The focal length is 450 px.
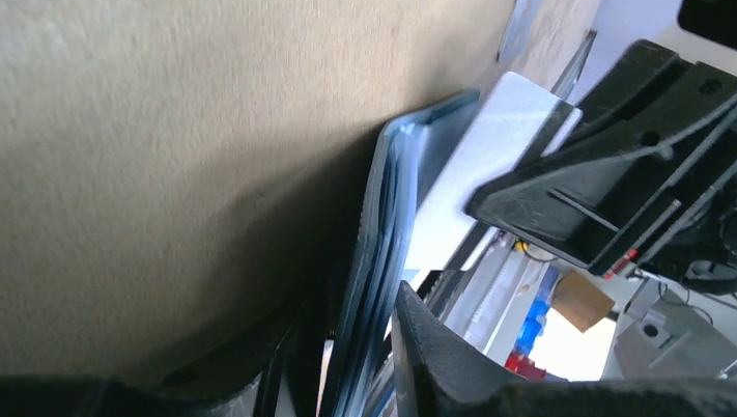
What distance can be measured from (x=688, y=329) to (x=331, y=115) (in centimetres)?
95.4

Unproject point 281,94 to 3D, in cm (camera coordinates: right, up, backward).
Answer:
(-1.9, 2.4, -9.6)

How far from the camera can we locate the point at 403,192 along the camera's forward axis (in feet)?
0.44

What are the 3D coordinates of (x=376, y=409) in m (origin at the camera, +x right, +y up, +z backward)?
(0.006, -0.145, -0.319)

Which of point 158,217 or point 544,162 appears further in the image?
point 544,162

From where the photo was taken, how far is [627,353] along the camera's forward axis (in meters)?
0.89

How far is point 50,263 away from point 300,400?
58 millimetres

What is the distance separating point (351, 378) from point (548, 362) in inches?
126.56

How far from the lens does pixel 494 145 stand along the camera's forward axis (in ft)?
0.54

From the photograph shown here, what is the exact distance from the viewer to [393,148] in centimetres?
13.7

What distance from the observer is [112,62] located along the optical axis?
2.45 inches

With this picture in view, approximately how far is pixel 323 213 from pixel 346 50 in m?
0.05

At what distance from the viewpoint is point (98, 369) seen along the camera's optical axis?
0.272 feet

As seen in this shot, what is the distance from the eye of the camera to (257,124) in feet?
0.31

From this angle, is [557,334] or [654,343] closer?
[654,343]

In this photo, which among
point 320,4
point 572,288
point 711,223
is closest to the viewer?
point 320,4

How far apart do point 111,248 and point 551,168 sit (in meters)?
0.16

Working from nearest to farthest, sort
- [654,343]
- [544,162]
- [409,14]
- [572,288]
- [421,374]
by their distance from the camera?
[421,374] < [409,14] < [544,162] < [654,343] < [572,288]

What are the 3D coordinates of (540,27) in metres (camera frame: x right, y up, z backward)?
(0.120, 0.126, -0.307)

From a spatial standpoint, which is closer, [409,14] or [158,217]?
[158,217]

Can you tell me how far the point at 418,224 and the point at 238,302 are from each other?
0.256ft

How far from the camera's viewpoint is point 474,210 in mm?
173

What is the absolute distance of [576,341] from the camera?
302.4cm
